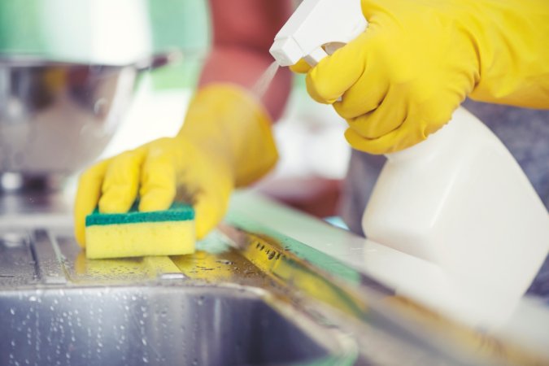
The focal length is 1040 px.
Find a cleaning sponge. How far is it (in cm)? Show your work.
Pixel: (141, 233)
Opposite edges: (85, 237), (193, 228)
Span in pixels = √((193 - 85)² + (237 - 228)²) = 108 px
Real span ≈ 8.7 cm
Distance from the camera = focal length · real span / span in pixels = 1040 · 8.7 / 108 = 83.8 cm
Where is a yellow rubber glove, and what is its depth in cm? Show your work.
Pixel: (187, 163)
Opposite edges: (75, 215), (270, 122)
Span in pixels = √((270 - 75)² + (215 - 122)²) = 216 px
Real span ≈ 20.0 cm
Distance from the camera = focal length · real span / span in pixels = 1040 · 20.0 / 216 = 96.3 cm
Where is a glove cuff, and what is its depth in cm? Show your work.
Pixel: (233, 130)
Opposite edges: (199, 89), (267, 172)
Span in pixels = √((267 - 199)² + (172 - 89)²) = 107 px
Real span ≈ 11.3 cm
Distance from the camera = focal length · real span / span in pixels = 1040 · 11.3 / 107 = 109.8 cm
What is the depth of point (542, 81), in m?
0.811
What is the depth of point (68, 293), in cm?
75.4
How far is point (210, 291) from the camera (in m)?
0.759
